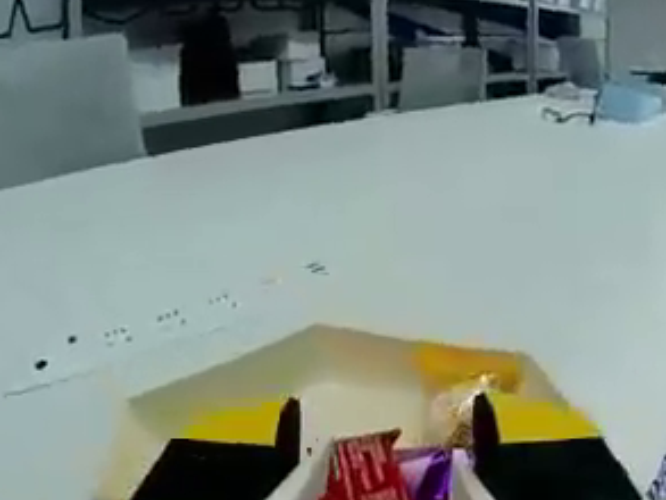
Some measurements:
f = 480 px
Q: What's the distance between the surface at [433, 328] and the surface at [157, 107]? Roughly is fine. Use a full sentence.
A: A straight line from the surface at [433, 328] to the surface at [157, 107] would be 2.0 m long.
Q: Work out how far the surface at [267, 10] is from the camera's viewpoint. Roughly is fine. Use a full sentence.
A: The surface at [267, 10] sits 2.4 m from the camera.
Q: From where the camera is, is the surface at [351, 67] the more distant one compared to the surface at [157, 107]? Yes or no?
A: Yes
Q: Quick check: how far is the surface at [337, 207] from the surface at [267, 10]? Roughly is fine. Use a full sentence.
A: The distance of the surface at [337, 207] from the surface at [267, 10] is about 2.3 m.
